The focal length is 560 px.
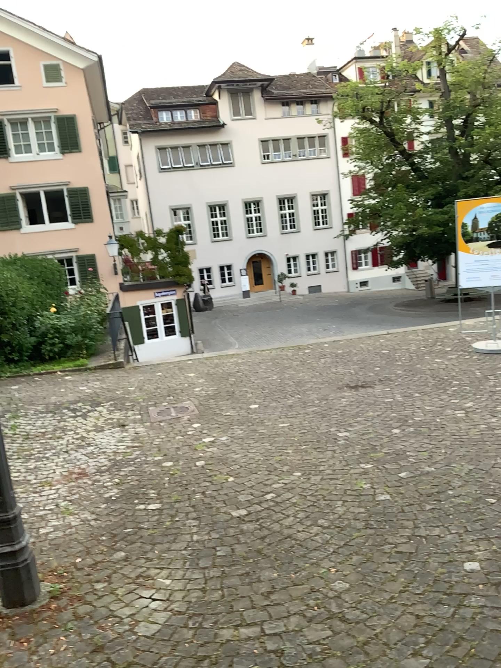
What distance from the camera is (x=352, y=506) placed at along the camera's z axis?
3.64 metres

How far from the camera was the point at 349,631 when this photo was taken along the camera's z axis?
2416 mm

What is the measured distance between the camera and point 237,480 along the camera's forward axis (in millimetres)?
4320

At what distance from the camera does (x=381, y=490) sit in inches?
151

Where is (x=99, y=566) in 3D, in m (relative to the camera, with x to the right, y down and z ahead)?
(-0.87, 1.34, 3.19)

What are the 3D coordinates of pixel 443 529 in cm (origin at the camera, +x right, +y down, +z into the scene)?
(109, 113, 317)

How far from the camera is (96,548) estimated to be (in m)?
3.43

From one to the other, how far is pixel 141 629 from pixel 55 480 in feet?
8.23

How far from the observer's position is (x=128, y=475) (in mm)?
4715

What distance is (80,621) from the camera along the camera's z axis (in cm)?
268

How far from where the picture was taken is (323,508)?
3.65 m

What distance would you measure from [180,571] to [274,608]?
0.64 meters

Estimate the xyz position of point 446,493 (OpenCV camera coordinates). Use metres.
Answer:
(1.27, 1.05, 3.64)

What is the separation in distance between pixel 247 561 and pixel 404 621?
0.95 metres

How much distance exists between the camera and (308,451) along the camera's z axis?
15.8ft
